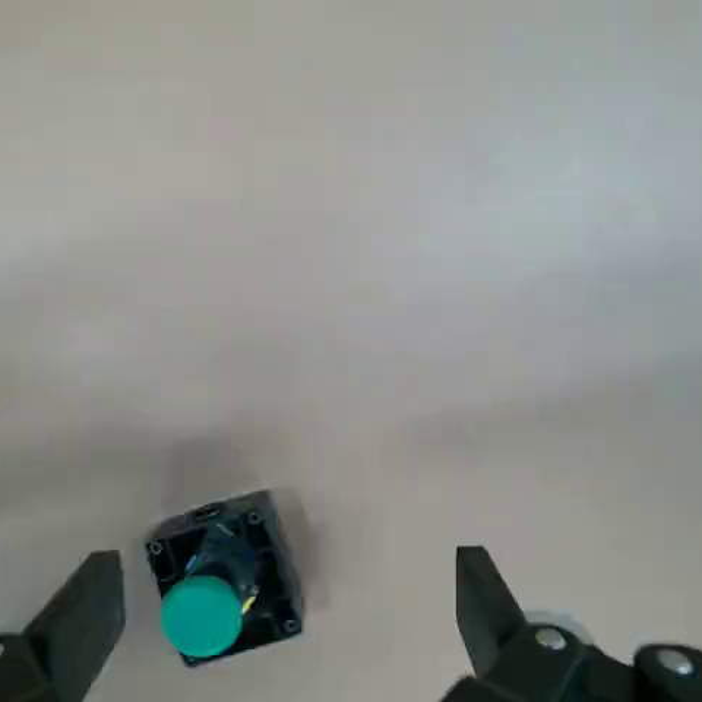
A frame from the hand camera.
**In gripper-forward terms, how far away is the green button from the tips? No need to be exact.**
approximately 4 inches

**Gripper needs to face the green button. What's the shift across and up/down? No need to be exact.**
2 inches left, then 3 inches down

